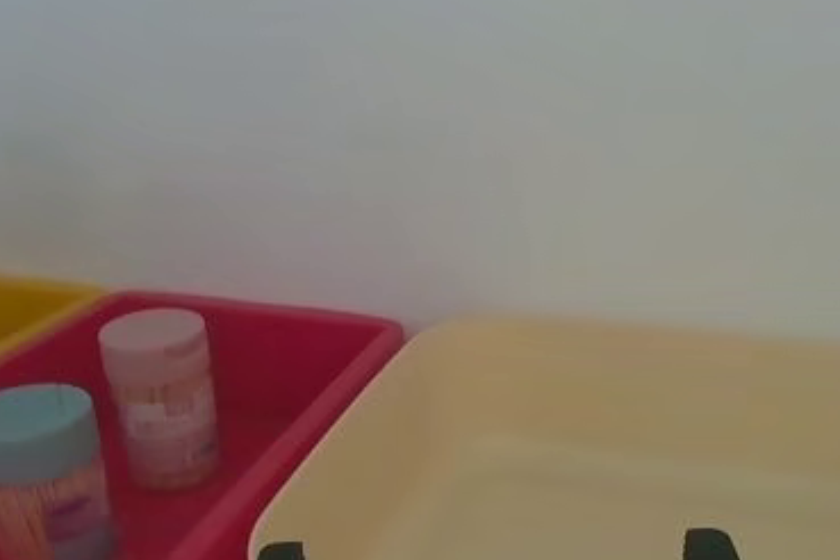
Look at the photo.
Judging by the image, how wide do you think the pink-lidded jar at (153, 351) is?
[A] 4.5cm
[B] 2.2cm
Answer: [A]
